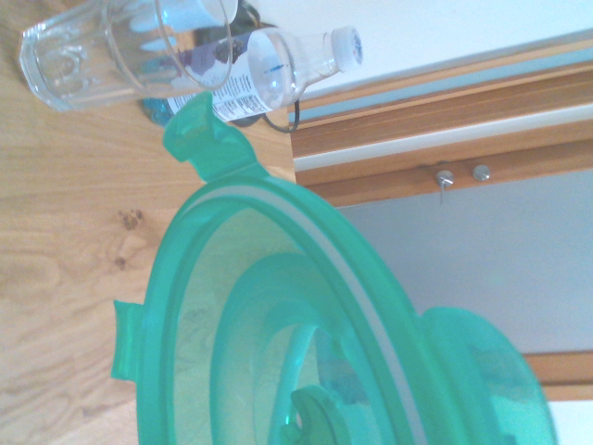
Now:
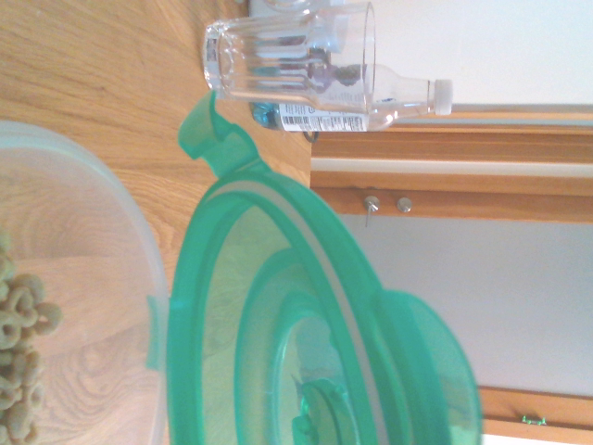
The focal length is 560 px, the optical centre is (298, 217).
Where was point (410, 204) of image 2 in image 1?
[488, 170]
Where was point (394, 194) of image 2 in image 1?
[467, 163]
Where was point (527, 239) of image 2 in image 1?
out of view
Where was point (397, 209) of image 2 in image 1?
[474, 179]
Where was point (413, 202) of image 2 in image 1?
[491, 168]
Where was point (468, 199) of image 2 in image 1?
[553, 154]
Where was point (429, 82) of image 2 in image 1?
[325, 34]
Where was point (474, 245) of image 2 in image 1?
[570, 203]
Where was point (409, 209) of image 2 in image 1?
[487, 176]
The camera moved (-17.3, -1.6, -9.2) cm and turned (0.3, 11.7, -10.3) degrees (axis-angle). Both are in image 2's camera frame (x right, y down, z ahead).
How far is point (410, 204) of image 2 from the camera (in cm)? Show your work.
Match in image 1: (488, 170)
Lens distortion: small
Without the rotation = (488, 170) rotated by (-0.3, -11.7, 10.3) degrees = (372, 198)
Disparity in x = 372 - 410 = -38 px
Pixels from centre = 372 - 298 = 74 px
Depth = (focal length · move right - pixels from centre · move ahead) / disparity = (560 · (-17.3) - 74 · (-9.2)) / (-38) = (-9688 - (-680.8)) / (-38) = -9007.2 / (-38) = 237.0 cm
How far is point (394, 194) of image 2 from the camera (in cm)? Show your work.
Match in image 1: (467, 163)
Lens distortion: small
Without the rotation = (467, 163) rotated by (-0.3, -11.7, 10.3) degrees = (355, 188)
Disparity in x = 355 - 394 = -39 px
Pixels from centre = 355 - 298 = 57 px
Depth = (focal length · move right - pixels from centre · move ahead) / disparity = (560 · (-17.3) - 57 · (-9.2)) / (-39) = (-9688 - (-524.4)) / (-39) = -9163.6 / (-39) = 235.0 cm
